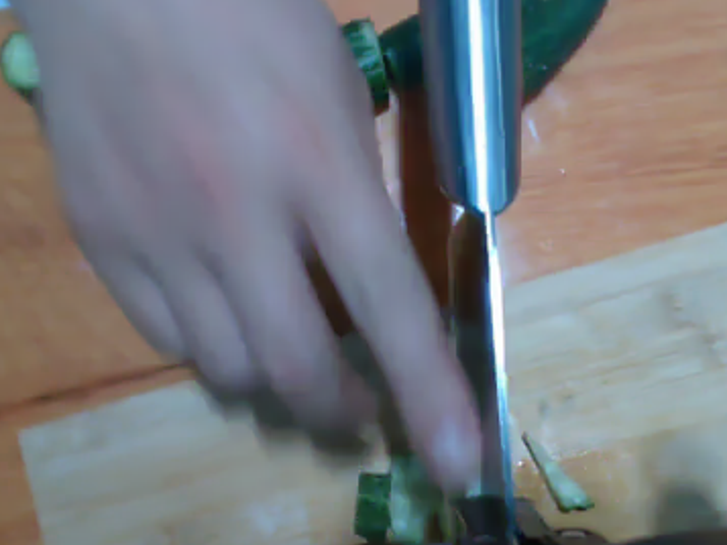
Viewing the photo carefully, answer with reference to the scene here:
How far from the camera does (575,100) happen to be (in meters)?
0.326

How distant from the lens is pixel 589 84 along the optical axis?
1.070 feet

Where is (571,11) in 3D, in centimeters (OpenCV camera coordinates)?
(6.7, -8.4, 30.3)

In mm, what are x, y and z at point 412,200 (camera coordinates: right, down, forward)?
(17, -25, 315)

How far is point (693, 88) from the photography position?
324 mm

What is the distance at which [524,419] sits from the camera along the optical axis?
29.2cm

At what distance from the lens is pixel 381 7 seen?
1.073 ft

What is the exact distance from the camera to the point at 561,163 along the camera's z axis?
12.72 inches

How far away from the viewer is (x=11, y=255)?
1.042 ft

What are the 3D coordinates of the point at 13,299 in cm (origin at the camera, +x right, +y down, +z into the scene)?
(-12.1, 1.0, 31.6)

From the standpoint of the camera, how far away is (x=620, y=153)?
323mm

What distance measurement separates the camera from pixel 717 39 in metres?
0.325
